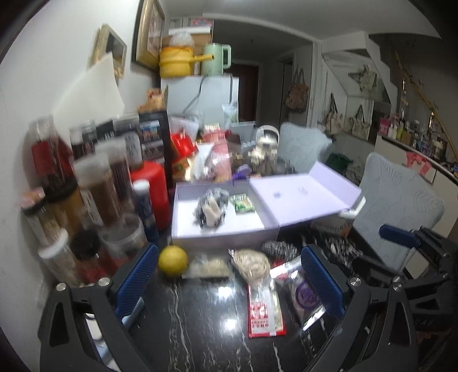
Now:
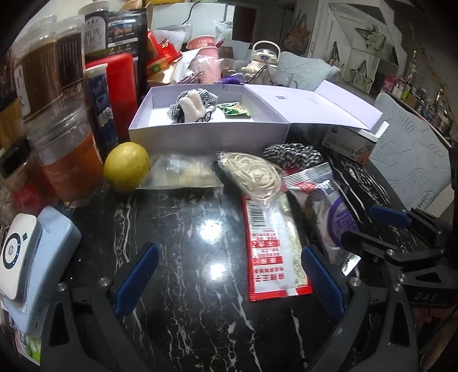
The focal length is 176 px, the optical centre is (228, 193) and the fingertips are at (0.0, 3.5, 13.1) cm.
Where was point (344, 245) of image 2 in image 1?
[306, 307]
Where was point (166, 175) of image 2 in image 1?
[200, 269]
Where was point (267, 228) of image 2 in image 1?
[260, 299]
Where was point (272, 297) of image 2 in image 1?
[261, 335]
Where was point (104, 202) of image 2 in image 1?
[158, 282]
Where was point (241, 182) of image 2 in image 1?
[245, 273]
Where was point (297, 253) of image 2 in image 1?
[277, 313]
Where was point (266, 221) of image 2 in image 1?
[259, 296]
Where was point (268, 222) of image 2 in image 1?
[261, 296]
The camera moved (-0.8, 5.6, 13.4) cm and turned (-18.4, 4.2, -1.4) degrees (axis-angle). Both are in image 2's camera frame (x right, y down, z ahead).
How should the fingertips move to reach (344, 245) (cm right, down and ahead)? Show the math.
Same point in image 1: (306, 307)
Lens distortion: large, but it has little effect on this depth
Corrected for the turn = (306, 307) rotated by (18.4, -4.2, 1.4) degrees = (280, 238)
Shift in x = 280 - 344 = -64 px
Pixels from centre = 280 - 228 = 52 px
Depth = (focal length · move right - pixels from centre · move ahead) / shift = (176 · (-0.8) - 52 · 13.4) / (-64) = (-140.8 - 696.8) / (-64) = -837.6 / (-64) = 13.1 cm
Right of the camera ≈ 10.7 cm
Down from the camera ≈ 4.8 cm
Offset = (right, down, depth) - fingertips = (10.7, 4.8, 13.1) - (0.0, 3.5, 13.1) = (10.7, 1.3, 0.0) cm
Between the fingers? no
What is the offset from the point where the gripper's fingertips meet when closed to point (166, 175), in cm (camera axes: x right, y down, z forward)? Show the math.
Same point in image 1: (200, 269)
Lens distortion: too large to triangulate
Estimated depth ≈ 17.7 cm
Right of the camera ≈ -6.5 cm
Down from the camera ≈ -1.9 cm
Offset = (right, down, depth) - fingertips = (-6.5, -1.9, 17.7) - (0.0, 3.5, 13.1) = (-6.5, -5.4, 4.6) cm
Between the fingers? no
